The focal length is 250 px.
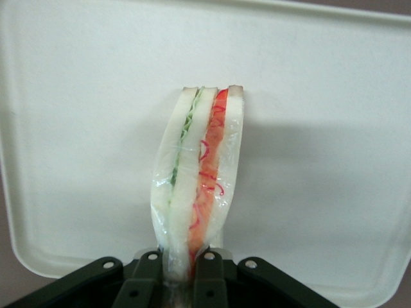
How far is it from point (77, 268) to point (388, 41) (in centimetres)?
34.4

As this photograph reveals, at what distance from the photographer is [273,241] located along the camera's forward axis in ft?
0.792

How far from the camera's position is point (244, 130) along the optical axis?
0.687 ft

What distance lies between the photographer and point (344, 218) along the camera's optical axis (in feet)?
0.760

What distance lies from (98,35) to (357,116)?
21.6cm

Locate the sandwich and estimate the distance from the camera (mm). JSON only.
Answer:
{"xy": [197, 183], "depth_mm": 128}

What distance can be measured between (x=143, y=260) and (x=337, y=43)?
199 mm

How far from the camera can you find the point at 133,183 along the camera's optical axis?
0.227 meters

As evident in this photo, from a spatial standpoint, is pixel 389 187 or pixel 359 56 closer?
pixel 359 56

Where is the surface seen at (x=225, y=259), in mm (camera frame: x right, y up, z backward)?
(9, -51, -125)

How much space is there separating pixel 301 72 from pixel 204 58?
0.251 feet

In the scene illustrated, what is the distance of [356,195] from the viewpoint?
8.82 inches

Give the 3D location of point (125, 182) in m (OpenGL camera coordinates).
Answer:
(-0.075, -0.023, -0.227)

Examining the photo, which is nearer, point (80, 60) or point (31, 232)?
point (80, 60)

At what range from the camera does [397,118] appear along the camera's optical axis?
0.203 meters

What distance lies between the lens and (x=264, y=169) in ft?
0.718

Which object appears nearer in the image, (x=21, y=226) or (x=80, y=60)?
(x=80, y=60)

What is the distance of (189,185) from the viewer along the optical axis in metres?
0.128
